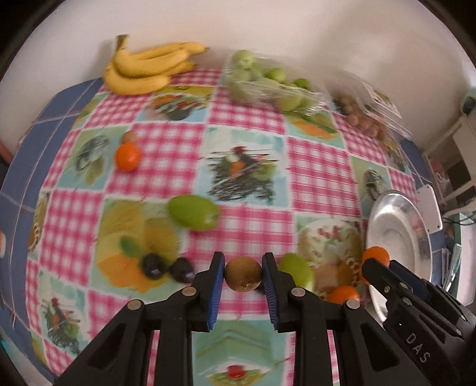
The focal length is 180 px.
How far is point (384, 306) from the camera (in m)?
0.190
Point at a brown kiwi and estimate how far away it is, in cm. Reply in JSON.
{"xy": [243, 274], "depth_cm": 10.2}
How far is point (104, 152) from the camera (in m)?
0.209
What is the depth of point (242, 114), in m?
0.265
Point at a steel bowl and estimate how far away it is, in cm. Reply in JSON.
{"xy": [395, 228], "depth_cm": 24.4}
